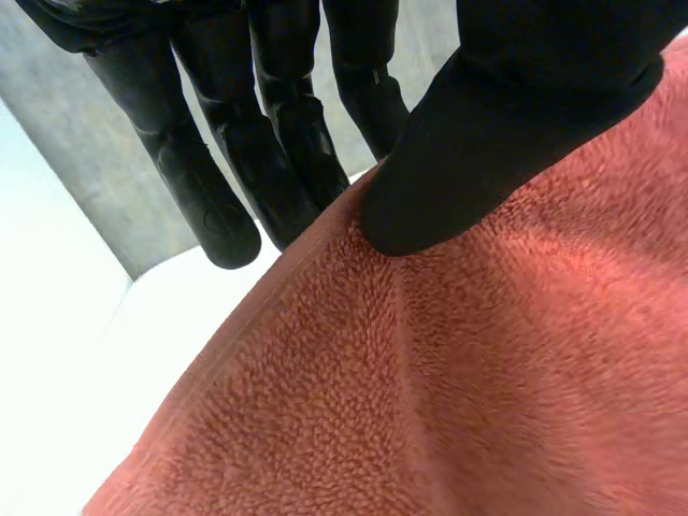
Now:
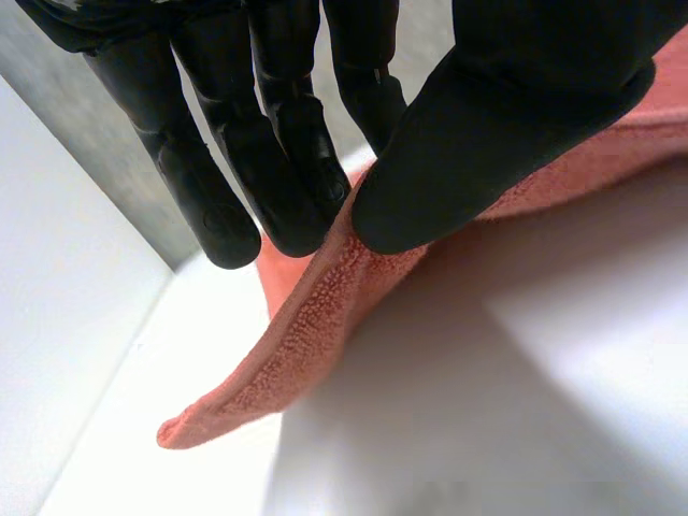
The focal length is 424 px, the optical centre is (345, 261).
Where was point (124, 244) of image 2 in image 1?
[87, 250]
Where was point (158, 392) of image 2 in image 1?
[126, 420]
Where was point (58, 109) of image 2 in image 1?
[32, 103]
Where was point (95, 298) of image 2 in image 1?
[57, 309]
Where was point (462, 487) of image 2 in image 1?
out of view
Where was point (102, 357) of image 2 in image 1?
[62, 372]
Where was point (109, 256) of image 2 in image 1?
[72, 263]
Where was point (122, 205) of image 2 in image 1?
[87, 207]
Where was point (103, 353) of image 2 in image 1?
[63, 367]
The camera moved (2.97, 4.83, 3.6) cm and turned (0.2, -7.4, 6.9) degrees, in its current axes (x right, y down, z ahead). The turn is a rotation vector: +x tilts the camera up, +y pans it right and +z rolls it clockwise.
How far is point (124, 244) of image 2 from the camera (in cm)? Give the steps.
Same point in image 1: (87, 250)
Lens distortion: small
With the camera's turn undone = (87, 250) rotated by (-0.2, 7.4, -6.9) degrees = (157, 278)
Shift in y = 278 - 244 = 34 px
Pixels from centre = 278 - 261 = 17 px
Depth = (focal length × move down - pixels from centre × move ahead) / shift = (424 × 4.83 - 17 × 3.6) / 34 = (2047.92 - 61.2) / 34 = 1986.72 / 34 = 58.4 cm
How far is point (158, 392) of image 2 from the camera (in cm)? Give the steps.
Same point in image 1: (126, 420)
Lens distortion: small
With the camera's turn undone = (126, 420) rotated by (-0.2, 7.4, -6.9) degrees = (210, 434)
Shift in x = 210 - 158 = 52 px
Pixels from centre = 210 - 345 = -135 px
Depth = (focal length × move right - pixels from centre × move ahead) / shift = (424 × 2.97 - (-135) × 3.6) / 52 = (1259.28 - (-486)) / 52 = 1745.28 / 52 = 33.6 cm
